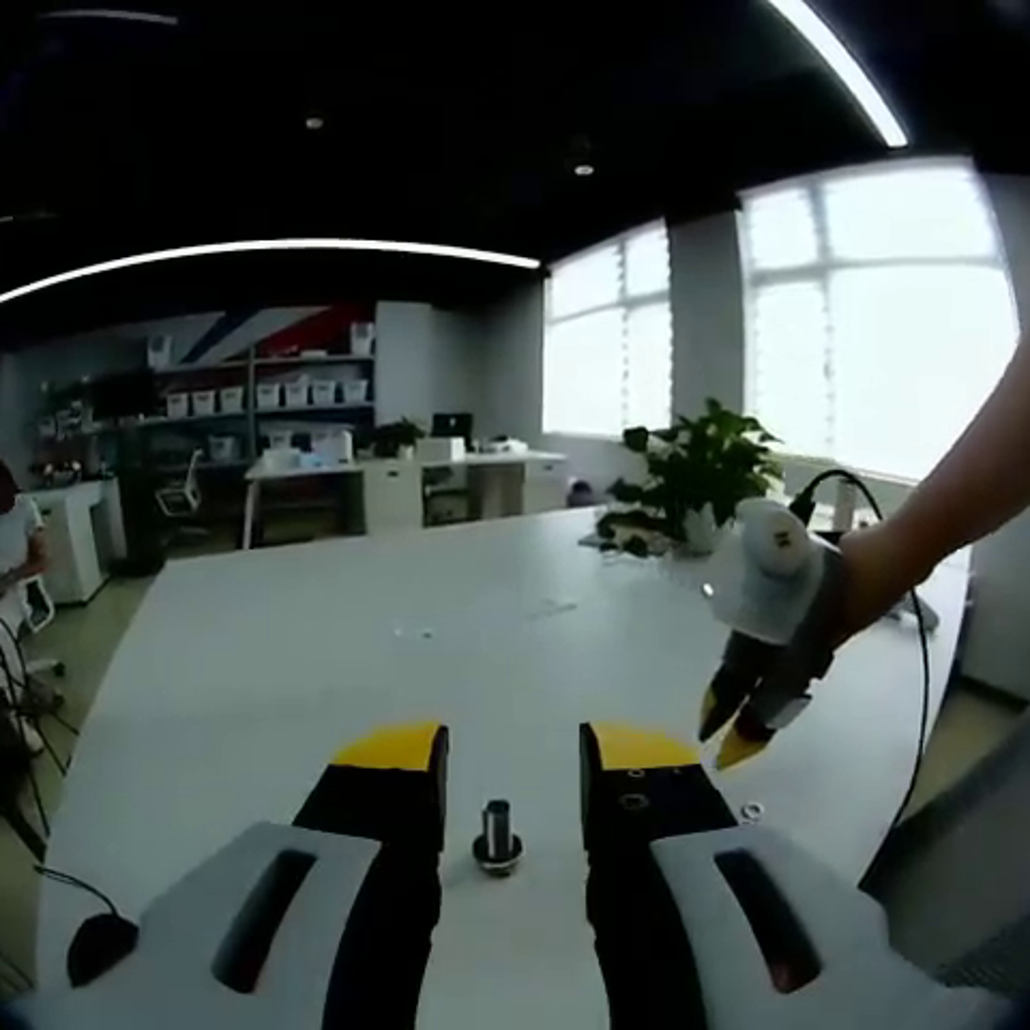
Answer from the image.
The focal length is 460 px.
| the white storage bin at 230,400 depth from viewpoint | 512.5 cm |
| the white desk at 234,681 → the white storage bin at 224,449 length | 594.9 cm |
